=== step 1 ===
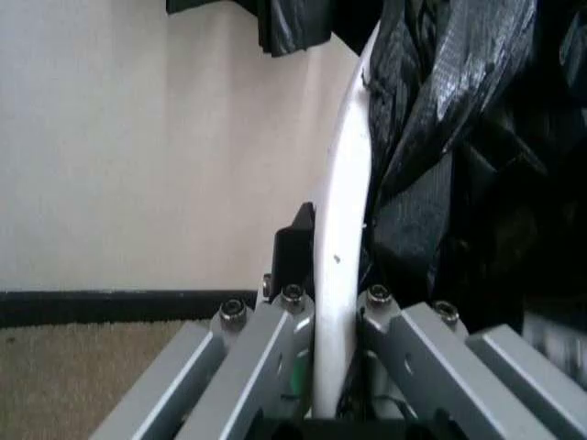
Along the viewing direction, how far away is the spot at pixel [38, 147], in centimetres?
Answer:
The camera sees the spot at pixel [38, 147] at a depth of 32.3 cm.
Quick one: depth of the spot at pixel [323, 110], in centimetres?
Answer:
Measured from the camera, the spot at pixel [323, 110] is 41.1 cm away.
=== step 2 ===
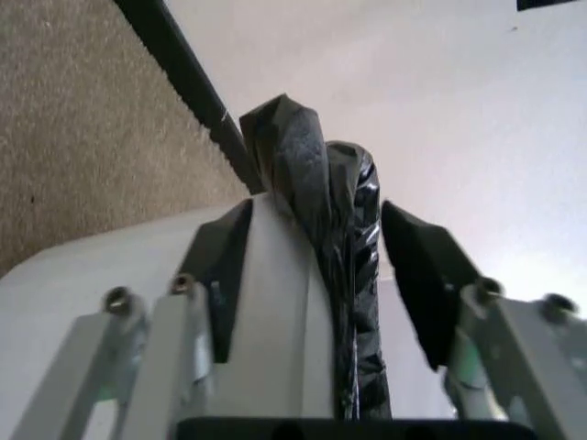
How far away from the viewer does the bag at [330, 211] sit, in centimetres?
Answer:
Relative to the camera, the bag at [330, 211] sits at a depth of 12.5 cm.
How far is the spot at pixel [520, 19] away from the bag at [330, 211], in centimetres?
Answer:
A straight line from the spot at pixel [520, 19] to the bag at [330, 211] would be 36.1 cm long.
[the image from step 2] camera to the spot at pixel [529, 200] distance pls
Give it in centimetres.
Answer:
The distance from the camera to the spot at pixel [529, 200] is 59.6 cm.
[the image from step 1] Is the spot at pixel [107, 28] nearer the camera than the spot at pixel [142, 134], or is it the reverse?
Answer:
Between the spot at pixel [142, 134] and the spot at pixel [107, 28], the nearer to the camera turns out to be the spot at pixel [107, 28].
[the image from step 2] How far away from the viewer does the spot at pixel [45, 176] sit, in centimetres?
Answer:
From where the picture was taken, the spot at pixel [45, 176] is about 27.2 cm away.
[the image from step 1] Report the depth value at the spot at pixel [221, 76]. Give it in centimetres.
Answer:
The distance from the camera to the spot at pixel [221, 76] is 34.7 cm.
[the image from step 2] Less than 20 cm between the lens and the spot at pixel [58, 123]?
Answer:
No
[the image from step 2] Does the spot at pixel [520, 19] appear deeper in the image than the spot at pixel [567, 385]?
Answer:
Yes
